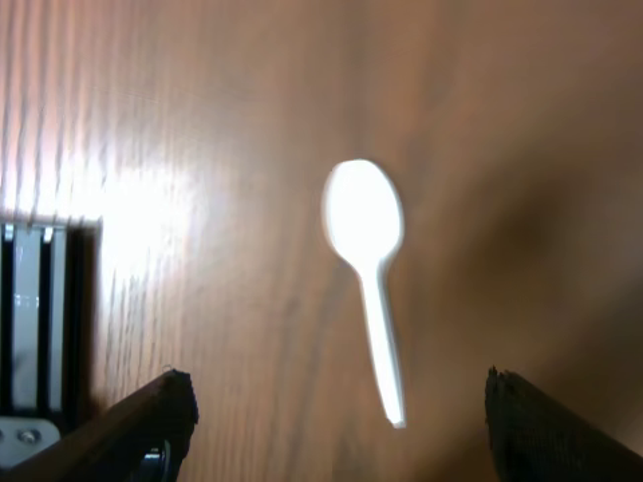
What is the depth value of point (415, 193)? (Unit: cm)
25.6 cm
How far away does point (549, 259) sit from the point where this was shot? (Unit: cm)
26.5 cm
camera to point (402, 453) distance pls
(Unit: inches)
11.0 in
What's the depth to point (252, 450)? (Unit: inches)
10.8 in
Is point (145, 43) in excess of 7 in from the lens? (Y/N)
Y
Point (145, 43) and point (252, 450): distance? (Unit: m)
0.249 m
